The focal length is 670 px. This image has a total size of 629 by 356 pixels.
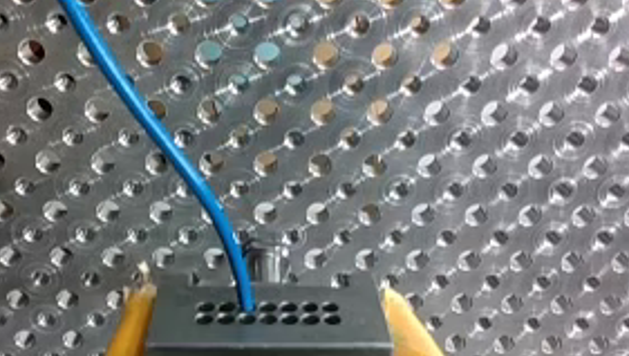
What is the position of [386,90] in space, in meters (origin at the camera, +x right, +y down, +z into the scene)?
(0.025, -0.030, 0.241)

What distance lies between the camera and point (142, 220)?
0.835 feet

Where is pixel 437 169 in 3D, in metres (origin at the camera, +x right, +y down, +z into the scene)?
(0.045, -0.003, 0.256)

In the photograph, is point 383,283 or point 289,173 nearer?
point 289,173

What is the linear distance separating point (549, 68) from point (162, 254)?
0.515 feet

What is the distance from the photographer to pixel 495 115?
9.81 inches

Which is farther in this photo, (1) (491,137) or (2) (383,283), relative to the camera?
(2) (383,283)

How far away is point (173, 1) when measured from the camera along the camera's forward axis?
0.22 meters

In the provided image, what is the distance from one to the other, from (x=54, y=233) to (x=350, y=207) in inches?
4.53

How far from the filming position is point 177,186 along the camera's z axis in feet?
0.82

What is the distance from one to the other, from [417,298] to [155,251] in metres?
0.11

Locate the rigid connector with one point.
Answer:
(269, 328)

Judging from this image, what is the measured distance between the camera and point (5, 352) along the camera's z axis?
27.4 cm

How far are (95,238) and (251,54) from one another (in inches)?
3.73

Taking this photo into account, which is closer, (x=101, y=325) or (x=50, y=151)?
(x=50, y=151)

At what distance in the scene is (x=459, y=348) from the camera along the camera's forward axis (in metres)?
0.29

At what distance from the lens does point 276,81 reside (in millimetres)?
237

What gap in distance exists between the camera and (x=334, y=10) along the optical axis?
9.03 inches
